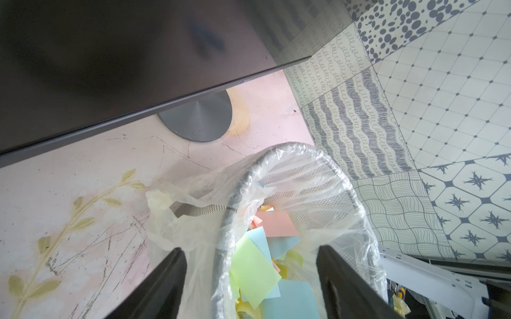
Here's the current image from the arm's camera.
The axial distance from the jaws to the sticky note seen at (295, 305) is 0.060 m.
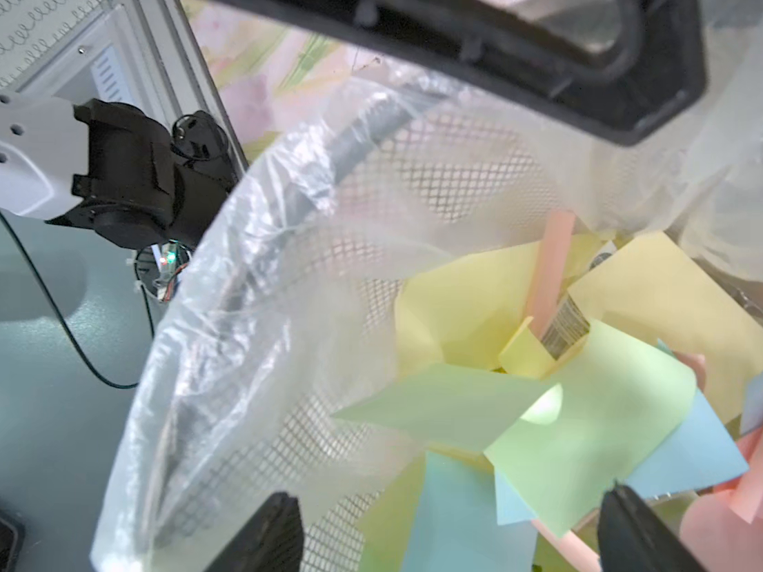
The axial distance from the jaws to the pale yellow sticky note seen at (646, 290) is 0.113 m.
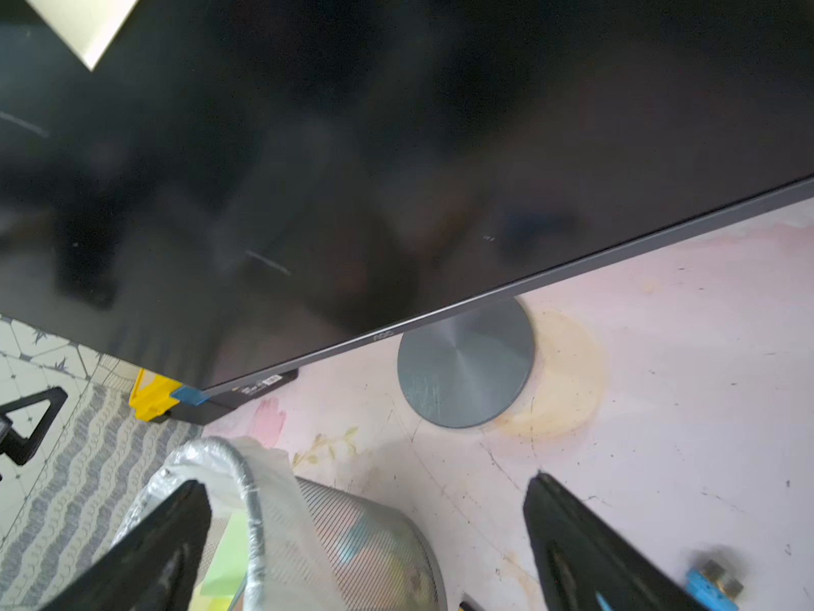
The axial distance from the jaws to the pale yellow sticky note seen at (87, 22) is 0.108 m.
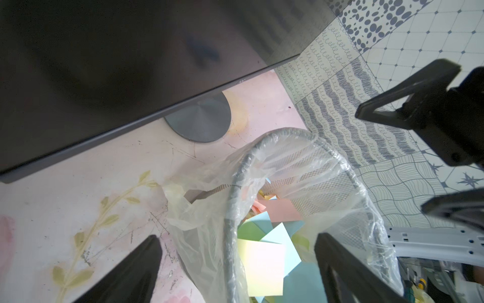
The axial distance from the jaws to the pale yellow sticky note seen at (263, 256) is 0.067 m.
